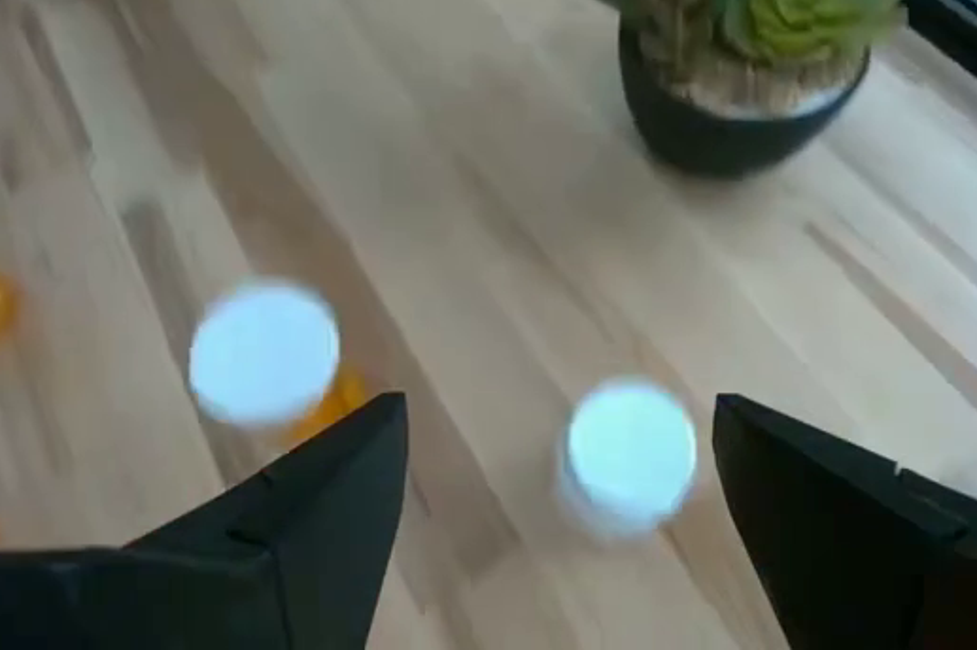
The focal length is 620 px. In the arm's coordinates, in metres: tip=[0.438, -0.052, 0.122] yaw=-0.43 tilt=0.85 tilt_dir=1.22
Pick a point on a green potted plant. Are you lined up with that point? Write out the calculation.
Green potted plant: at (749, 46)
Spot straight below the gripper: (572, 490)
Gap right in the picture ≈ 0.074 m
Gap up in the picture ≈ 0.165 m
Picture right, in the arm's axes = (cos(yaw), sin(yaw)) = (cos(-0.43), sin(-0.43)) = (0.909, -0.417)
Picture up, in the arm's axes = (-sin(yaw), cos(yaw)) = (0.417, 0.909)
Move = gap right × picture right + gap up × picture up = 0.074 × (0.909, -0.417) + 0.165 × (0.417, 0.909) = (0.136, 0.119) m
Target = tip + move = (0.438, -0.052) + (0.136, 0.119) = (0.574, 0.067) m
Length of the move = √(0.136² + 0.119²) = 0.181 m
Lined up (within 0.02 m)? 0.181 ≥ 0.02, so no
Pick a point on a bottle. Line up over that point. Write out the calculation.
Bottle: at (630, 448)
Spot straight below the gripper: (572, 490)
Gap right in the picture ≈ 0.016 m
Gap up in the picture ≈ 0.011 m
Picture right, in the arm's axes = (cos(yaw), sin(yaw)) = (cos(-0.43), sin(-0.43)) = (0.909, -0.417)
Picture up, in the arm's axes = (-sin(yaw), cos(yaw)) = (0.417, 0.909)
Move = gap right × picture right + gap up × picture up = 0.016 × (0.909, -0.417) + 0.011 × (0.417, 0.909) = (0.019, 0.003) m
Target = tip + move = (0.438, -0.052) + (0.019, 0.003) = (0.457, -0.049) m
Length of the move = √(0.019² + 0.003²) = 0.019 m
Already lined up (within 0.02 m)? 0.019 < 0.02, so yes
